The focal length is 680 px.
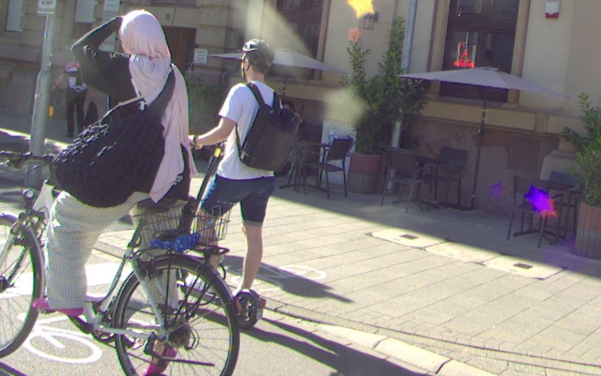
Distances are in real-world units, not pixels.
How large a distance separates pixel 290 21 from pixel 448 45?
12.2 ft

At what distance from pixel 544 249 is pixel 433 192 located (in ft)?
9.37

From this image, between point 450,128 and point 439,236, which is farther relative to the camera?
point 450,128

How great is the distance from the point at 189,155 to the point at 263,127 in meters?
1.21

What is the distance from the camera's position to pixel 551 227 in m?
9.56

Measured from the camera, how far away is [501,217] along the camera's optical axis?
33.6 feet

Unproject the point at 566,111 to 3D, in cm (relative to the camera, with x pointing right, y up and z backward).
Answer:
(392, 106, -951)

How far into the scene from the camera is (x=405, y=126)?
36.9ft

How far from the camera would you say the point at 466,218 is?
9672 millimetres

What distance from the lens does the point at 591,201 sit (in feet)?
30.0

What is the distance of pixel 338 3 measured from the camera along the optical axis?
1250 centimetres

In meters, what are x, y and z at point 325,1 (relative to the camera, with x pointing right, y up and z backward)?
(0.56, 4.06, -15.26)

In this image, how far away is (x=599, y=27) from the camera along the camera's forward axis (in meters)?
9.13

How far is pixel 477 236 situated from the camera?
852 cm

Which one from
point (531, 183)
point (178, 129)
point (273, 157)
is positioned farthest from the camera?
point (531, 183)

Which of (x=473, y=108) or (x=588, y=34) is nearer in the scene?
(x=588, y=34)

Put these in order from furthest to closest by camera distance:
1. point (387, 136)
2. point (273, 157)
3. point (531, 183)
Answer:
point (387, 136) > point (531, 183) > point (273, 157)

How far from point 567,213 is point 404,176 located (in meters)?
2.43

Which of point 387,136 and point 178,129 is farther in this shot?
point 387,136

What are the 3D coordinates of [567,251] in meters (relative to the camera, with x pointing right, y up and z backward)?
(3.29, -0.78, -8.11)

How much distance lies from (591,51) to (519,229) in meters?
2.73

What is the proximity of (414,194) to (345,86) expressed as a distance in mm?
2356

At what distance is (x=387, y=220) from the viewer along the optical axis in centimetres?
899
